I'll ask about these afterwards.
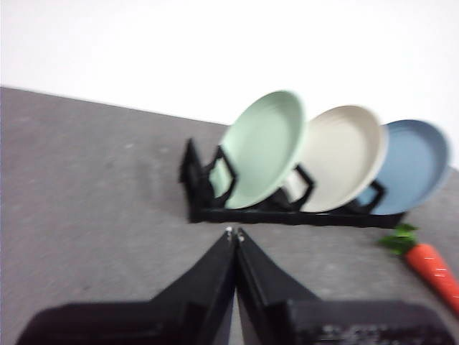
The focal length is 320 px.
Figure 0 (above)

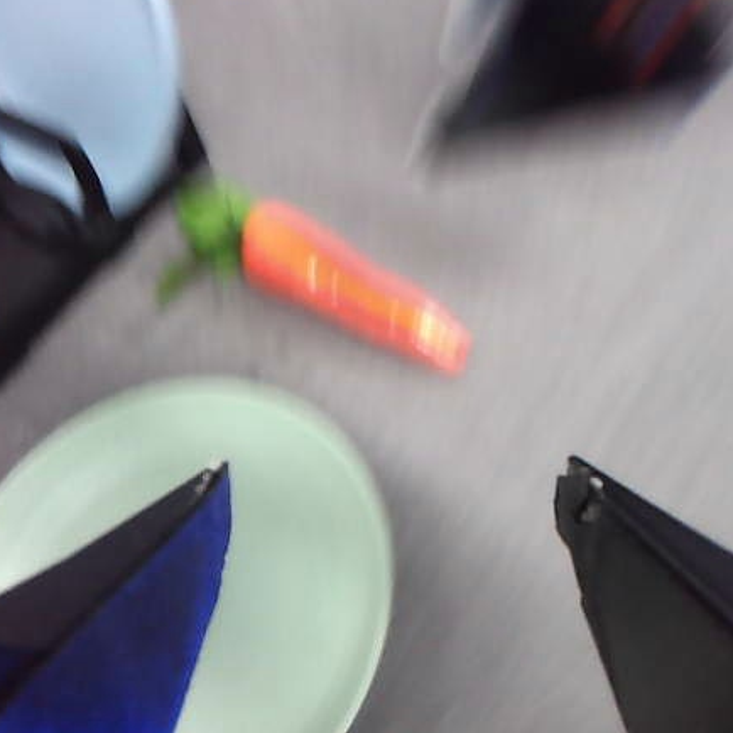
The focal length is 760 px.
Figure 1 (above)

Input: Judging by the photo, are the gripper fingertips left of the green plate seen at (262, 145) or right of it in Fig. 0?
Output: left
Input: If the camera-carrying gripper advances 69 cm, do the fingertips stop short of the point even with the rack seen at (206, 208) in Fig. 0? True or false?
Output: false
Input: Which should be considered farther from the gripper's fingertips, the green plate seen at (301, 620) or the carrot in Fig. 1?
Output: the carrot
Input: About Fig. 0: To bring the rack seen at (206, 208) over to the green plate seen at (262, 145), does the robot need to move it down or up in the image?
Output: up
